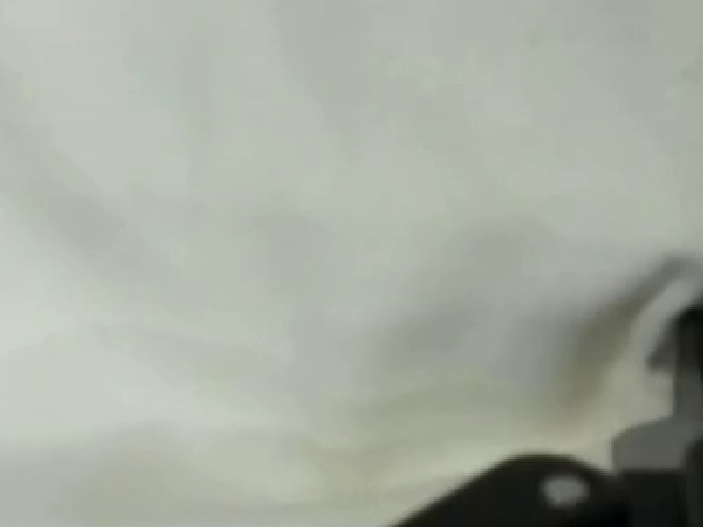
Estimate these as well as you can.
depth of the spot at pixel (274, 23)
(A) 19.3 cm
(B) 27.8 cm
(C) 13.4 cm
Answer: (A)
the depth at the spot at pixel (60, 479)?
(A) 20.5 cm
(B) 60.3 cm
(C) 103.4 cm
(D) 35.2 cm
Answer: (A)
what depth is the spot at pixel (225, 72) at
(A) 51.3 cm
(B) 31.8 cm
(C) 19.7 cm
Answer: (C)
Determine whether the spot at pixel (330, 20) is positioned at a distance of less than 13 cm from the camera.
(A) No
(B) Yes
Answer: (A)
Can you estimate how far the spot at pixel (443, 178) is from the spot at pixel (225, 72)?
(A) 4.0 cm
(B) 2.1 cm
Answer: (A)
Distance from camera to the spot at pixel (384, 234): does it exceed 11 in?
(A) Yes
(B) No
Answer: (B)
